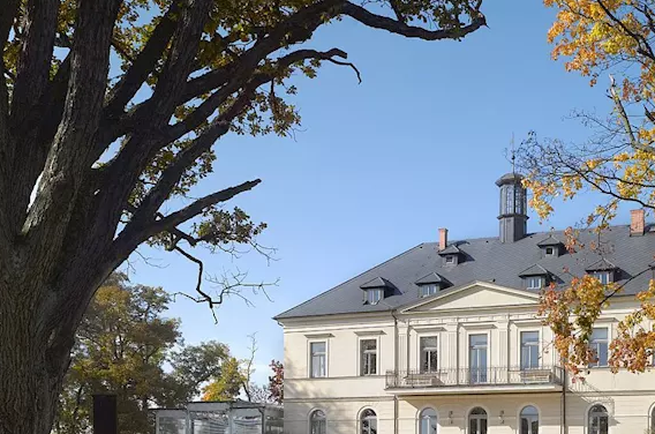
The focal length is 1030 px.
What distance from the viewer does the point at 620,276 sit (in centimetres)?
4282

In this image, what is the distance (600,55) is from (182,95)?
40.3 feet

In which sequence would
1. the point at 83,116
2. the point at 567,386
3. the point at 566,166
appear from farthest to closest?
the point at 567,386, the point at 566,166, the point at 83,116

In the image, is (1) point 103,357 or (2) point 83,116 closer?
(2) point 83,116

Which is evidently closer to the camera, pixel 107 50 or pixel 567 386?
pixel 107 50

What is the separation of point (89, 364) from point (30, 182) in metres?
34.6

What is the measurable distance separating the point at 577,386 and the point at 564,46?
80.2 feet

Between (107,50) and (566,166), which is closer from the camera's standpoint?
(107,50)

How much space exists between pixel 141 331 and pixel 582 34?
2996 cm

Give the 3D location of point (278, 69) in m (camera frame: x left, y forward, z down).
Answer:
(0.61, 13.44, -1.91)

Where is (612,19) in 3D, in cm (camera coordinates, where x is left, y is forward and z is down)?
(-591, 2060, -410)

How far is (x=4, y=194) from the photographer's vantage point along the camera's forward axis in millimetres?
10517

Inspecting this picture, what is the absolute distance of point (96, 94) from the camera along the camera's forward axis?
33.9 feet

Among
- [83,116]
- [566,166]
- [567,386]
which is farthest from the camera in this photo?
[567,386]

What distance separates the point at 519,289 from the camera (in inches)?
1784

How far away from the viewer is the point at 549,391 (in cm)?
4333

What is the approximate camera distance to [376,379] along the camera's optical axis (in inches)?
1913

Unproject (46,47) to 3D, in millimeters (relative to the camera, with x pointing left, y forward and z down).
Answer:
(2833, 10981, -1750)

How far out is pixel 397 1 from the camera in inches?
542

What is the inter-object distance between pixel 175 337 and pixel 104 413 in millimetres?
35391

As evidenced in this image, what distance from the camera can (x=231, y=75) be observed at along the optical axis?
12.2 metres

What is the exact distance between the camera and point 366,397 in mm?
48694

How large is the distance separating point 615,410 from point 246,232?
29.9 metres
